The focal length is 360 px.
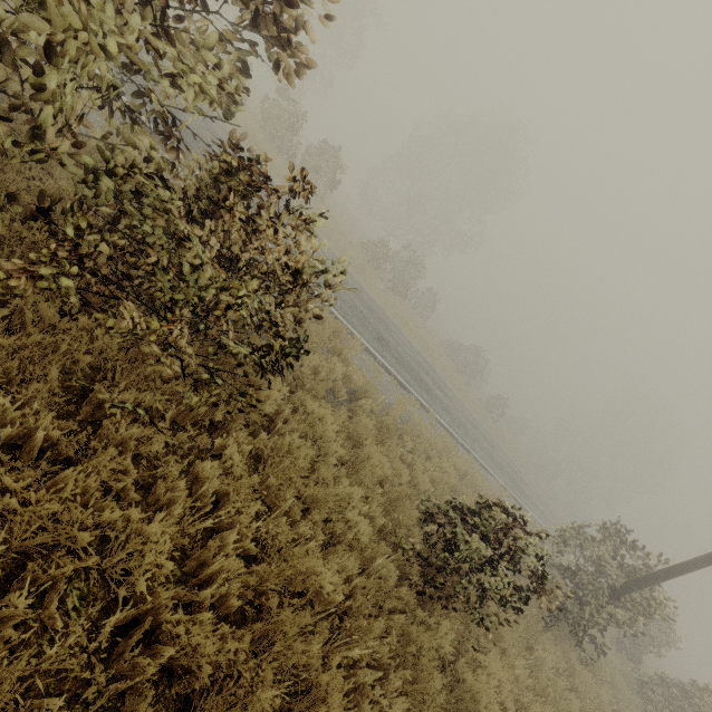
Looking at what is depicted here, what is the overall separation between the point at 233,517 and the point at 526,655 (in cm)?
748

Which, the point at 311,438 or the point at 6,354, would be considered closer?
the point at 6,354

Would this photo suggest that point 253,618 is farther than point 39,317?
Yes

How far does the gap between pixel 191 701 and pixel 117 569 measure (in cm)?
107

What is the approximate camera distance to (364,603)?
418cm

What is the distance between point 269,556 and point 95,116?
7.18 meters

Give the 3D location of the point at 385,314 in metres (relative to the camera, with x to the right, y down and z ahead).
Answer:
(1.47, -2.07, 17.66)

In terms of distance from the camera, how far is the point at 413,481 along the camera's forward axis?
7.53m

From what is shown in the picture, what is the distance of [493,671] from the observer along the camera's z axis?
5096 millimetres

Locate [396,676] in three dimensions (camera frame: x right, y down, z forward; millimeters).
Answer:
(423, 3319, 3693)

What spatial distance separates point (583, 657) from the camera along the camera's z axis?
1014cm

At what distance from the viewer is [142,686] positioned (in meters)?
2.18

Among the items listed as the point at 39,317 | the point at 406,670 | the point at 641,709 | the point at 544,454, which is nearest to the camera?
the point at 39,317

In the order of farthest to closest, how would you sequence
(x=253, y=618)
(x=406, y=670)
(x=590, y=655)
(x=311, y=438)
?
(x=590, y=655), (x=311, y=438), (x=406, y=670), (x=253, y=618)

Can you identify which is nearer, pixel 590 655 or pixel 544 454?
pixel 590 655

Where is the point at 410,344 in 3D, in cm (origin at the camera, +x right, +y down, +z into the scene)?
(280, -60, 1842)

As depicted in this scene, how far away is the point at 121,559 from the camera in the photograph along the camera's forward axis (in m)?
2.66

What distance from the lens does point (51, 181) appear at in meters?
3.54

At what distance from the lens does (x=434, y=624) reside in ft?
16.5

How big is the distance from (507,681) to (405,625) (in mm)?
2382

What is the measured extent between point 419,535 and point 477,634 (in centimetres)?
199
